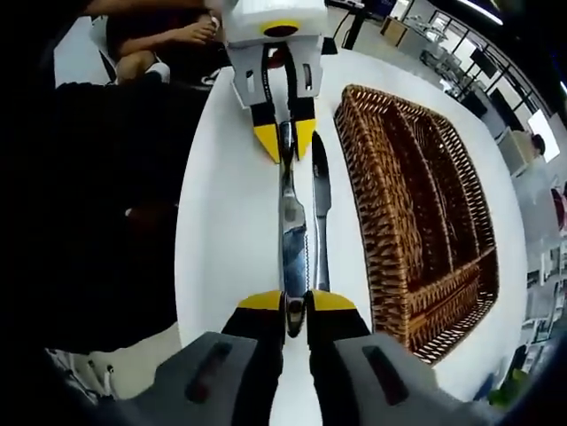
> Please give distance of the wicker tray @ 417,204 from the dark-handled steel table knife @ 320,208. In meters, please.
0.127
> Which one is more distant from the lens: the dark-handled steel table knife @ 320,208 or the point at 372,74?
point at 372,74
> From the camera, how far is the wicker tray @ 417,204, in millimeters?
196
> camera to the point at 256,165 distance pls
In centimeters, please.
19.7
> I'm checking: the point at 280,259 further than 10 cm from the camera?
yes
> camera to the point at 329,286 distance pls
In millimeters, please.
164
